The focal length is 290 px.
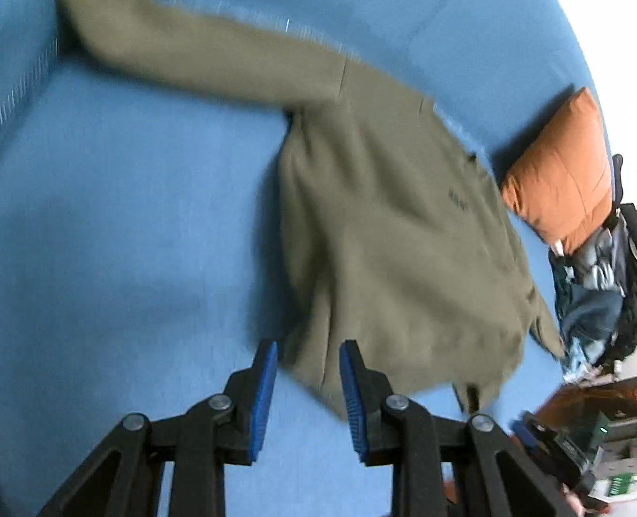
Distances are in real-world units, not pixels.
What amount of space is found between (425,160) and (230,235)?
309 mm

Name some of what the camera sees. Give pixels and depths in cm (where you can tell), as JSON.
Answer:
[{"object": "bag", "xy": [602, 283]}, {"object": "blue sofa seat", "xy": [100, 236], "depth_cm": 14.6}, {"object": "orange cushion", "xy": [560, 175]}]

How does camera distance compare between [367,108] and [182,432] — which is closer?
[182,432]

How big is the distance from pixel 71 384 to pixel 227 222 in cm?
15.2

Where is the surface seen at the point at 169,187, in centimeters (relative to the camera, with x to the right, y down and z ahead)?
(-10.4, -5.1, 18.2)

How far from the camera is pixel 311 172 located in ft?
0.80

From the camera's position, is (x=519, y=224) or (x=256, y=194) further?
(x=519, y=224)

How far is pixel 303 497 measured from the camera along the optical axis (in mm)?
160

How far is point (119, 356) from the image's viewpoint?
13.3 cm

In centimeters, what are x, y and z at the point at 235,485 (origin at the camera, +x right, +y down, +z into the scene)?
(-5.3, 14.6, 14.1)

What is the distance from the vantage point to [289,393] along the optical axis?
0.604 feet

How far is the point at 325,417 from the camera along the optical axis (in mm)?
192

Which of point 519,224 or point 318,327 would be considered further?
point 519,224

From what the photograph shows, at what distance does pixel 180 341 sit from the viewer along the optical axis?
0.517 feet

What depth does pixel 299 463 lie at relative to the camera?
169mm

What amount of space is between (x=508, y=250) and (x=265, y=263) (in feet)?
1.54

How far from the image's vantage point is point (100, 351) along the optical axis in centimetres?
12.8

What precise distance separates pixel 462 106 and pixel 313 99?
0.39m
